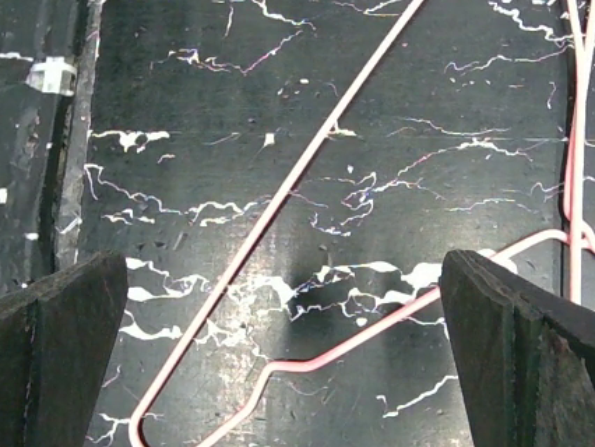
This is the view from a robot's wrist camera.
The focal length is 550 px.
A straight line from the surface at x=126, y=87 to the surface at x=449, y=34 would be 7 inches long.
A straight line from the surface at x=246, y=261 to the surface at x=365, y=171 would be 3 inches long.
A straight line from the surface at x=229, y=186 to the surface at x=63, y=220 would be 4 inches long.
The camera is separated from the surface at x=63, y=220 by 11 inches.
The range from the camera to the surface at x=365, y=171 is 10 inches.
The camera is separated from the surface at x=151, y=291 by 11 inches.
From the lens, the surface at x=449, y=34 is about 10 inches away.
